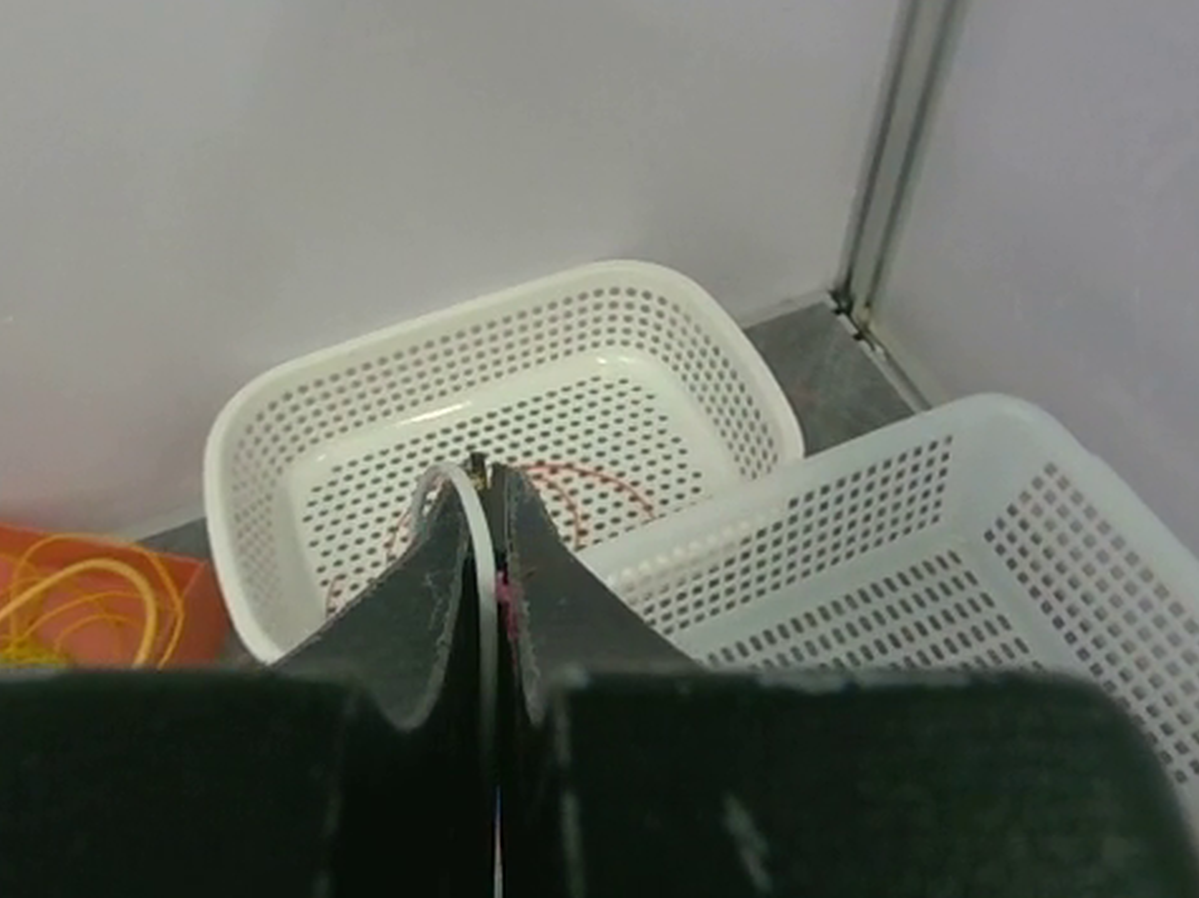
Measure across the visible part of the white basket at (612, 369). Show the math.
True span ≈ 36.1 cm
Edges: (213, 536), (747, 341)
Span in the image = √((747 − 213)² + (536 − 341)²) = 568 px
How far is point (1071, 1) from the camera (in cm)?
52.3
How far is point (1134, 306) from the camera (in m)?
0.551
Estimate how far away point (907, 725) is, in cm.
3.3
